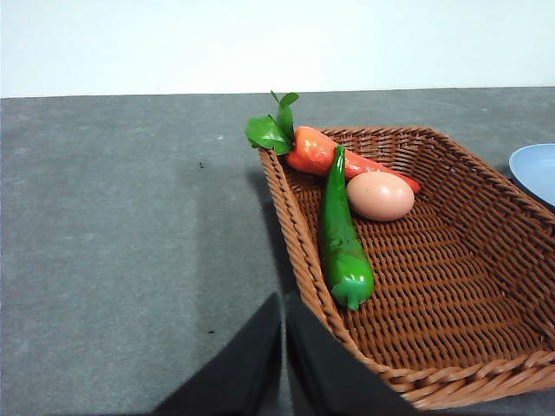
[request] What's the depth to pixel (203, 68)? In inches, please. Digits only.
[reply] 26.8
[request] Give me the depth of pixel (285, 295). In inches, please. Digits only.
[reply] 11.6
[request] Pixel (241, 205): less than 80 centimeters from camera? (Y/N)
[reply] Y
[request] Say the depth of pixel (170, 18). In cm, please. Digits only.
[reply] 63.0
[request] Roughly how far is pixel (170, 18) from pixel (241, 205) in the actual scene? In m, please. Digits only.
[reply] 0.405
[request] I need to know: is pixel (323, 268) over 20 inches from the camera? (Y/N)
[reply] N
